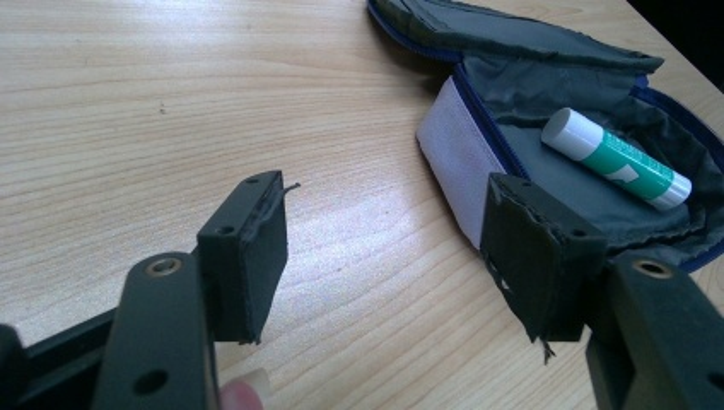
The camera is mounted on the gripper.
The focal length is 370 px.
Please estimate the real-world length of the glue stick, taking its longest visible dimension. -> Looks like 100 millimetres.
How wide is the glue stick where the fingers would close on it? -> Probably around 25 millimetres.
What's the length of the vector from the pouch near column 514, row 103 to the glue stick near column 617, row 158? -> Roughly 71 millimetres in a straight line.
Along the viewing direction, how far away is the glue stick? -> It's roughly 231 millimetres from the lens.
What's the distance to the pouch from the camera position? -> The pouch sits about 246 millimetres away.
